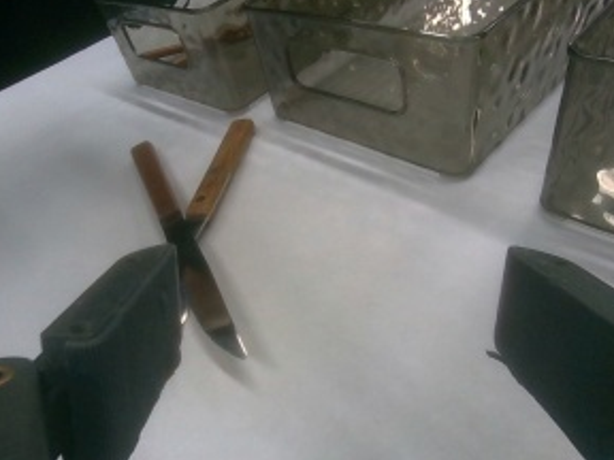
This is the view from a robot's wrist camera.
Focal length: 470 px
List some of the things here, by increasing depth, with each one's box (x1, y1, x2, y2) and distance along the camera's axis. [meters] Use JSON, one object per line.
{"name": "wooden handle knife", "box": [132, 143, 183, 226], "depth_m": 0.267}
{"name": "wooden handle knife", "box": [185, 119, 254, 224], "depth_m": 0.305}

